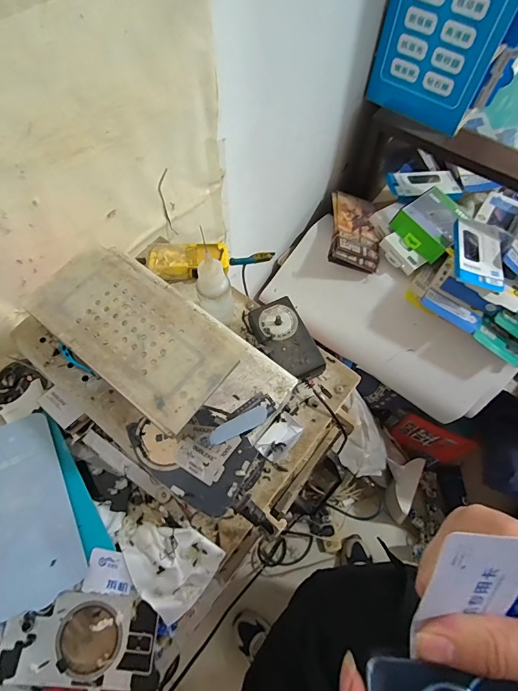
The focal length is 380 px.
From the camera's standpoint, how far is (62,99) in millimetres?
360

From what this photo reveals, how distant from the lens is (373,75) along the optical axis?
806 millimetres

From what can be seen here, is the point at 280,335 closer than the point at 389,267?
Yes

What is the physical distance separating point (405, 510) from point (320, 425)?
98.1 centimetres

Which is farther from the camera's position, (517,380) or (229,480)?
(517,380)

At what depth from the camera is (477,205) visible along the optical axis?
3.487 feet

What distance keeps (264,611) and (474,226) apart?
124.2 centimetres

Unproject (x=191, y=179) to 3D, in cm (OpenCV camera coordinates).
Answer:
(-10.2, -24.9, 56.4)

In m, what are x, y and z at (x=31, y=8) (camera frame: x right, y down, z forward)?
(-0.186, -0.275, 0.305)

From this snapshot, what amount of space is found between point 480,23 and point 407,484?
1115mm

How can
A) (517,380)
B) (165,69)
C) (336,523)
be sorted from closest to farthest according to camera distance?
(165,69) → (517,380) → (336,523)

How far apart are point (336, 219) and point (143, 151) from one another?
59.4 centimetres

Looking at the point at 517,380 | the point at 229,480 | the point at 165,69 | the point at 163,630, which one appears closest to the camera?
the point at 229,480

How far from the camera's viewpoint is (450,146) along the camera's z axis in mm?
769

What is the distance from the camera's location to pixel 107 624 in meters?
0.320

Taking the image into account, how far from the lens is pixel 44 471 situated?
358mm

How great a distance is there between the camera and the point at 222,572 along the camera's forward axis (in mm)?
348

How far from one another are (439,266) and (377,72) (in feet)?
1.451

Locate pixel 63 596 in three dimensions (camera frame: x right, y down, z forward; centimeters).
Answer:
(-16.8, 21.7, 32.6)

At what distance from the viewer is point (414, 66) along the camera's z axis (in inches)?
29.30

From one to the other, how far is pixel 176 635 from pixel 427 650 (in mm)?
502

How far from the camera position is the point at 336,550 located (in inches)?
50.01

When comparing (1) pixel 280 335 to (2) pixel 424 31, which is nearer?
(1) pixel 280 335
